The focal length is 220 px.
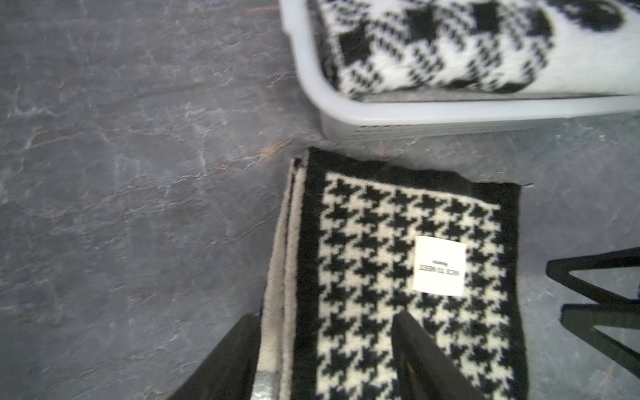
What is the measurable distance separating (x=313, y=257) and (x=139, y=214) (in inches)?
6.08

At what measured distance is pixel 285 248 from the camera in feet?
0.577

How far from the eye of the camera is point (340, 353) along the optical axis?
0.152 m

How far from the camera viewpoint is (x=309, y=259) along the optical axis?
16.6 cm

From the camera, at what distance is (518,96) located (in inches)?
6.45

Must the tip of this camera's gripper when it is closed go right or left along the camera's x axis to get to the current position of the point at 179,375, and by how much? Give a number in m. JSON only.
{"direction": "left", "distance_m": 0.109}

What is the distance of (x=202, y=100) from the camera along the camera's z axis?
0.226 m

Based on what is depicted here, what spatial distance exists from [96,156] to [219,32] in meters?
0.169

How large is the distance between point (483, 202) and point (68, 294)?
0.347m

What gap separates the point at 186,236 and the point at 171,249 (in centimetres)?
1.5

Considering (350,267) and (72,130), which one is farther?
(72,130)

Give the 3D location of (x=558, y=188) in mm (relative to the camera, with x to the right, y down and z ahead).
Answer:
(308, -10, 290)

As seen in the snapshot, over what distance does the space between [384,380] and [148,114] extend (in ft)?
0.949

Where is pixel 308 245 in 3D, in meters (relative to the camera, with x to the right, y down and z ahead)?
(-0.009, 0.034, 0.169)

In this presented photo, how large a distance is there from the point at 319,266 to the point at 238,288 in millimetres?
79

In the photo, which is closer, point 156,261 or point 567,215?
point 156,261

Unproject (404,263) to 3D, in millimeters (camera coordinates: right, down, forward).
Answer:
(67, 50, 180)

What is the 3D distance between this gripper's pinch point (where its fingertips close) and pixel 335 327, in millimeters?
70

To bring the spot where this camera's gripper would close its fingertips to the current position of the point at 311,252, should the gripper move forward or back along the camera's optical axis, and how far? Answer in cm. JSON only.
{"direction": "forward", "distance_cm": 7.2}

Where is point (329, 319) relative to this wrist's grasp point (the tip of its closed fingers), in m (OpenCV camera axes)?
(0.006, 0.030, 0.061)

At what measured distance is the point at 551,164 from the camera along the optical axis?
29.9cm

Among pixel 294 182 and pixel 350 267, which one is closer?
pixel 350 267

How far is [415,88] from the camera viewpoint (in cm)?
14.5

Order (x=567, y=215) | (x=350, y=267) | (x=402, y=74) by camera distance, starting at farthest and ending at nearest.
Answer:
(x=567, y=215)
(x=350, y=267)
(x=402, y=74)

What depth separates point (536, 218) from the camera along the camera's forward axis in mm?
272

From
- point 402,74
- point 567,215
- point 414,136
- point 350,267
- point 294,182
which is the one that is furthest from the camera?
point 567,215

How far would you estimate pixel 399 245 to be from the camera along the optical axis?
0.599 ft
